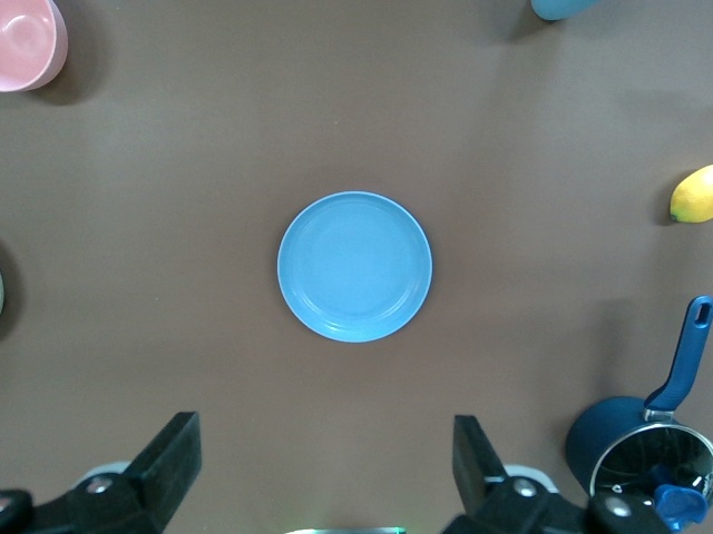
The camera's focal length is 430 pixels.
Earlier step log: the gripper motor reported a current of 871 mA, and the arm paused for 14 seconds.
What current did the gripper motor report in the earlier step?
The gripper motor reported a current of 871 mA.
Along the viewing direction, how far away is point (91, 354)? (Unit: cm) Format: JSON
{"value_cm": 60.9}
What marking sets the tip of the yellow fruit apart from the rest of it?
Its tip has a small green patch.
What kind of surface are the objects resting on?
They are resting on a plain, smooth, grayish-brown surface.
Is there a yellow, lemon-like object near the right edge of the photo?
Yes, there is.
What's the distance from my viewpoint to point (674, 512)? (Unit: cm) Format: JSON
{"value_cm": 52.2}
